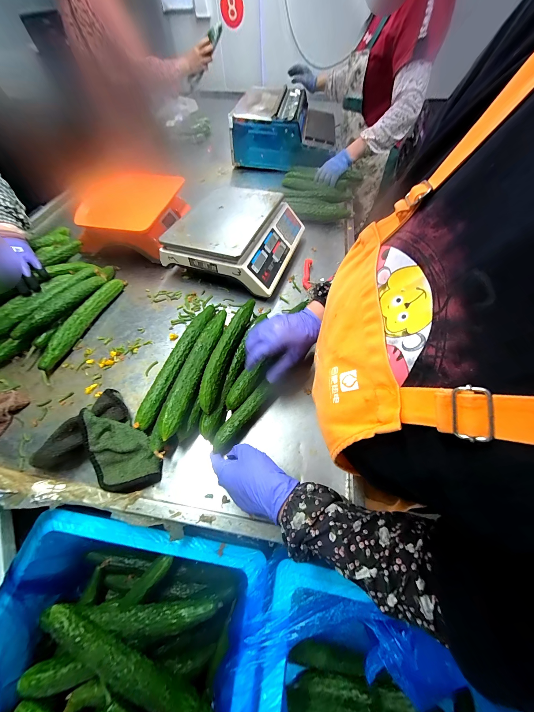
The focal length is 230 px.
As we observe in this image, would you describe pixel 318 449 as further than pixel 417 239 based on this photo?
Yes

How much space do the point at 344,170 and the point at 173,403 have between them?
3.285 feet

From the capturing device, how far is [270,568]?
1.215 feet

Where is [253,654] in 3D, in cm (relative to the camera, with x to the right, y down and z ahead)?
(-1.9, 40.8, 31.9)

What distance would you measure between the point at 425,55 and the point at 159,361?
114.4 centimetres

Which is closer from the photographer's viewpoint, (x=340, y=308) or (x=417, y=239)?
(x=417, y=239)

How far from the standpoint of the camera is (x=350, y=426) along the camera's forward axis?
0.204 m

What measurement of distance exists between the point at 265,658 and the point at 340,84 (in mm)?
1846

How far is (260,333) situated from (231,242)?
0.283 metres

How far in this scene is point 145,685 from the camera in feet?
1.059

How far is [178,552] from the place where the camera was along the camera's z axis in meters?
0.373

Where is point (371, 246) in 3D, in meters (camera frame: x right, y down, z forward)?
(0.102, -0.107, 0.229)

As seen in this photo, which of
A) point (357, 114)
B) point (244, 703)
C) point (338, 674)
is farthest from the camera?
point (357, 114)

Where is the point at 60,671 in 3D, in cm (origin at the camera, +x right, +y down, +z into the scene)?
(-30.1, 46.0, 34.0)

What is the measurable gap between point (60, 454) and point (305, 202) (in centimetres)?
93.8

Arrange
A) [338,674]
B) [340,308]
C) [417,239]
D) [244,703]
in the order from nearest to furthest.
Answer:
[417,239] < [340,308] < [244,703] < [338,674]

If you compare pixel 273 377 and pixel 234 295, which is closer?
pixel 273 377

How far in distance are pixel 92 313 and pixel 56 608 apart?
0.535 metres

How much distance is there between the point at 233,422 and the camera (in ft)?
1.331

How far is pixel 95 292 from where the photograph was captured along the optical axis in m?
0.576

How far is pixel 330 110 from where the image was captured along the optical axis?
1129mm

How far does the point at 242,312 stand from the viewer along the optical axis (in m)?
0.510

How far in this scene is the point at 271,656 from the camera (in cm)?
31.8
